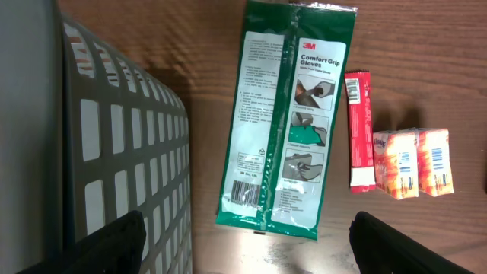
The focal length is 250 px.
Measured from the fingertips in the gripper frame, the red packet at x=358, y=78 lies 144 millimetres right, 1 millimetre up and 246 millimetres forward.
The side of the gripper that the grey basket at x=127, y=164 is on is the left.
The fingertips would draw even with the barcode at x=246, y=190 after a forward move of 192 millimetres.
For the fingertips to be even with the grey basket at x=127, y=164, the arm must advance 54 millimetres.
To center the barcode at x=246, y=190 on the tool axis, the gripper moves 1 millimetre right and 135 millimetres down.
